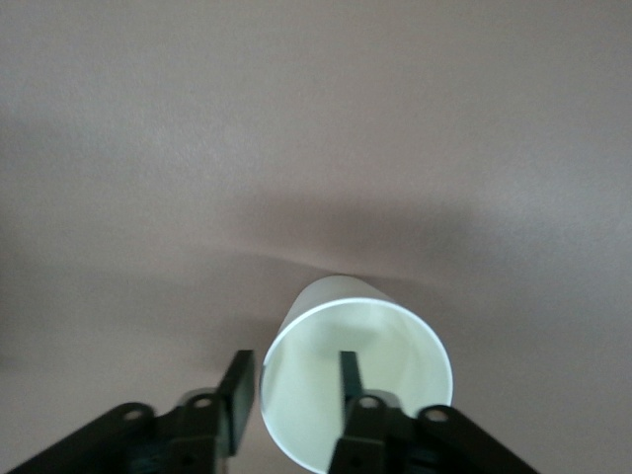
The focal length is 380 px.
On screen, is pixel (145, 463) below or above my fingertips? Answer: below
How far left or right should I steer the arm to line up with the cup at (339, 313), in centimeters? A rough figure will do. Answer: right 2 centimeters
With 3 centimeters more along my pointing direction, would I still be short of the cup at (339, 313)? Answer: yep
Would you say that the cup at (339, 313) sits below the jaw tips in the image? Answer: nope
